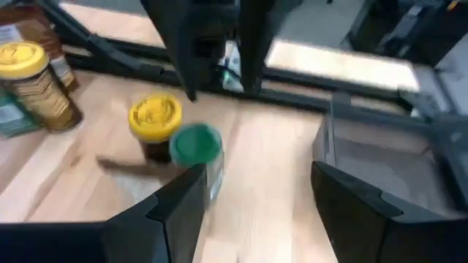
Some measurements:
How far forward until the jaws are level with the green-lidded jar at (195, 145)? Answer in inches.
3.3 in
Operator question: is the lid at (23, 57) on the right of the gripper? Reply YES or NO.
NO
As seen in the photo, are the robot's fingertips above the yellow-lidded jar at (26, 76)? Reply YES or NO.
NO
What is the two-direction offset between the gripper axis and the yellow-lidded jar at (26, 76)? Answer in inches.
left 8.8 in; up 1.0 in
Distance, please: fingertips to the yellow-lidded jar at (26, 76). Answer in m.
0.270 m
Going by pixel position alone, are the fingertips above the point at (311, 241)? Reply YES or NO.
YES
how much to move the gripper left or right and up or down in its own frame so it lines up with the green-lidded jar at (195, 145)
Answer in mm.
left 44 mm; down 22 mm
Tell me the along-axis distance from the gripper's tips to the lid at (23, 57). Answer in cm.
15.4 cm
